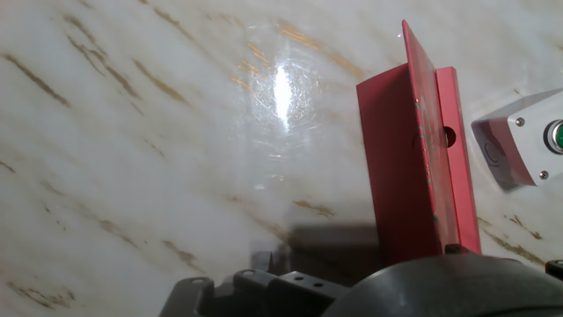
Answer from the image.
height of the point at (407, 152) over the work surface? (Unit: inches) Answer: It's 2.6 inches up.
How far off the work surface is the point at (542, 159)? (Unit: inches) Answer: It's 2.9 inches up.
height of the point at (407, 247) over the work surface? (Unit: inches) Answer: It's 1.6 inches up.
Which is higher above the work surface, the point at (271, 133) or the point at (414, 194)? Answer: It's the point at (414, 194).
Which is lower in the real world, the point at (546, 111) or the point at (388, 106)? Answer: It's the point at (388, 106).
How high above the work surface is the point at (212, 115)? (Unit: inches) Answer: Its height is 0.0 inches.
